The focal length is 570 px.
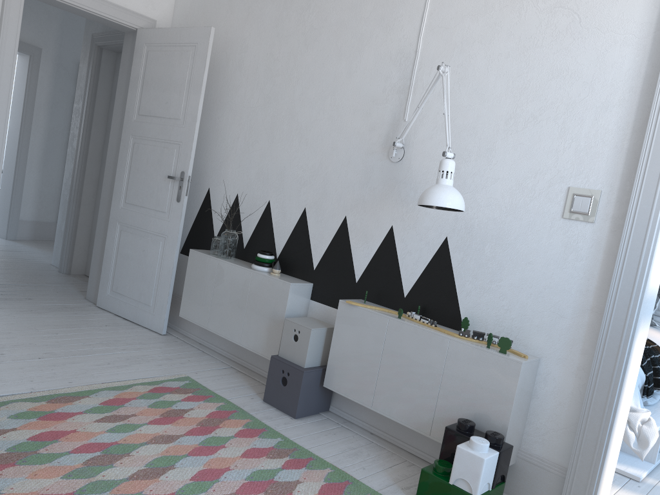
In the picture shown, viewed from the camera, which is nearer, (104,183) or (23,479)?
(23,479)

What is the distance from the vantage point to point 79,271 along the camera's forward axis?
5307mm

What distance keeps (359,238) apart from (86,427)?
1556 mm

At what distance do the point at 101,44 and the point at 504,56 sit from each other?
3.80 metres

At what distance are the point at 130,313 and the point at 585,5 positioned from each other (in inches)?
132

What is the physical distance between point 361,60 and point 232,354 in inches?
76.1

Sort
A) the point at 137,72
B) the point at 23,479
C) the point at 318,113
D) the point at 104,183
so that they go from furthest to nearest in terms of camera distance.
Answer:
the point at 104,183, the point at 137,72, the point at 318,113, the point at 23,479

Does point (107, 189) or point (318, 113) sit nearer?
point (318, 113)

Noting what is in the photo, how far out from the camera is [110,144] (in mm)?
4346

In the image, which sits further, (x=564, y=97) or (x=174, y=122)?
(x=174, y=122)

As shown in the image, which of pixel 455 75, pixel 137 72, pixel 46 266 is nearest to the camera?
pixel 455 75

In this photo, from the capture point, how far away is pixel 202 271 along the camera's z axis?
3.63 meters

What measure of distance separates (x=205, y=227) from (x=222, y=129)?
2.21 feet

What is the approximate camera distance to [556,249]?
234 centimetres

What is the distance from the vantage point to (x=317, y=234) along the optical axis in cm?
323

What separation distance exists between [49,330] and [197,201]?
125 cm

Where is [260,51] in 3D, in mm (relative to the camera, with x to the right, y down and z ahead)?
(-442, -1281, 3643)

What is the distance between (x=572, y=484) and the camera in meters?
2.20

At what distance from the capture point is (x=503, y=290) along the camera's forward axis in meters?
2.48

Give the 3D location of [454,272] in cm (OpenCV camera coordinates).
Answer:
(57, 10, 264)

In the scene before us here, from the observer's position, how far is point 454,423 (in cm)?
241

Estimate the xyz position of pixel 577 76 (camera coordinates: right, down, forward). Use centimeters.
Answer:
(100, -71, 232)

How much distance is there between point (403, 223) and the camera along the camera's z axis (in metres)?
2.85
